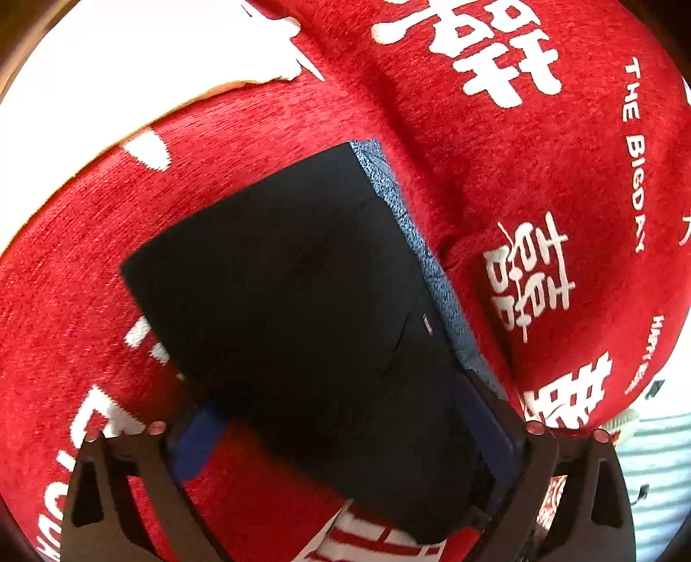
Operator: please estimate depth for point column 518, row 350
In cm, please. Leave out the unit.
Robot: 34.6
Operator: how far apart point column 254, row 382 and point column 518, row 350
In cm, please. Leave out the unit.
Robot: 39.0
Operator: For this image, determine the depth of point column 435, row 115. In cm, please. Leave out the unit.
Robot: 19.4
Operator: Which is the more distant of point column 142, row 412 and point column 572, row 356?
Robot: point column 572, row 356
